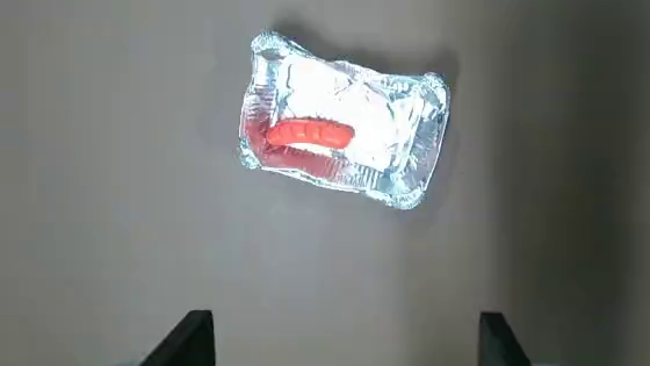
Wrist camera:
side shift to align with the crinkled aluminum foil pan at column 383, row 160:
1.4 cm right
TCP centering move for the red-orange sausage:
7.5 cm left, then 4.9 cm up
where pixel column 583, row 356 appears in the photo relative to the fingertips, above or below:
below
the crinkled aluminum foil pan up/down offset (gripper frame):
1.6 cm up
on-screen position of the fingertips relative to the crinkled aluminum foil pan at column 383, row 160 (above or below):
below
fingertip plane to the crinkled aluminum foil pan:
38.6 cm
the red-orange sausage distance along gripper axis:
38.3 cm
